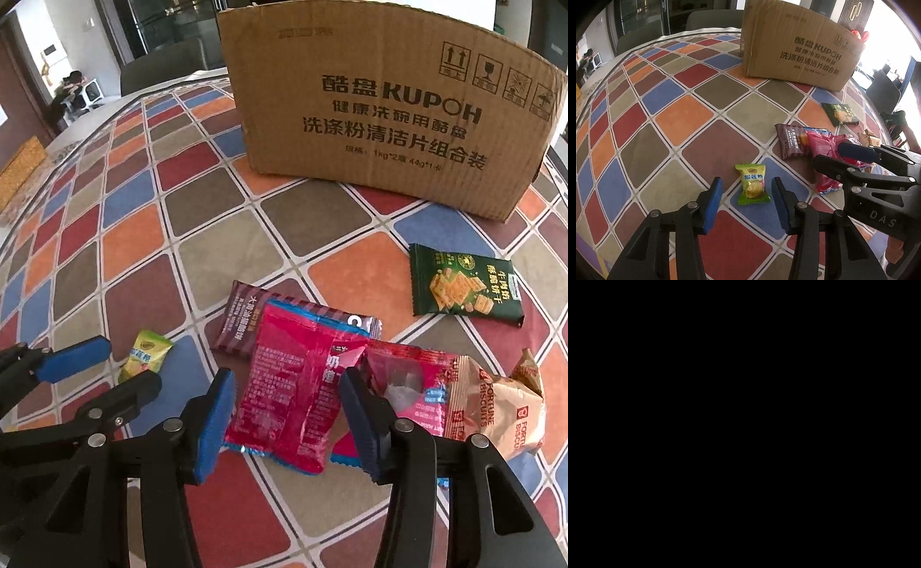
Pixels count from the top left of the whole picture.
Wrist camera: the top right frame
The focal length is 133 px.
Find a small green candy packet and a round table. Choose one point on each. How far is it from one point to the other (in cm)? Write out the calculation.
Small green candy packet: pixel (752, 185), depth ≈ 11.6 cm
Round table: pixel (662, 116), depth ≈ 15.8 cm
Difference across the image ≈ 14.8 cm
Depth difference = 15.8 - 11.6 = 4.2 cm
Total distance = √(difference across the image² + depth difference²) = √(14.8² + 4.2²) = 15.4 cm
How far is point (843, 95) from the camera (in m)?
0.250
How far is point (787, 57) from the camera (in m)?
0.173
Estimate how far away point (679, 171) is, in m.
0.128
